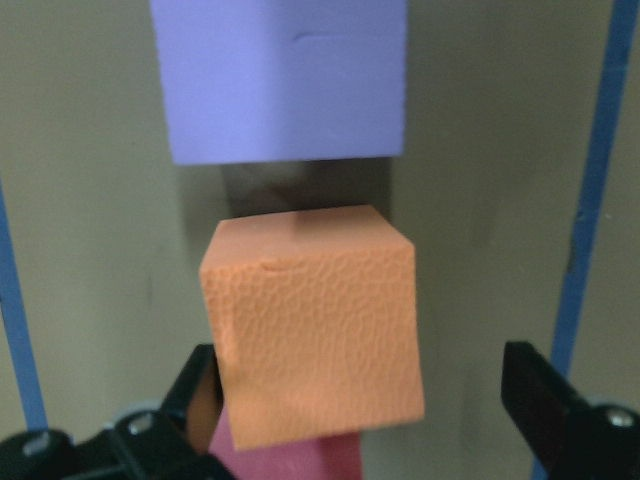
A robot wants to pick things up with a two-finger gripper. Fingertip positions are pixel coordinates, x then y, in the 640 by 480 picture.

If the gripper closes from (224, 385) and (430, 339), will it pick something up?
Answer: Yes

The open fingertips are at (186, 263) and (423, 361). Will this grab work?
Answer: Yes

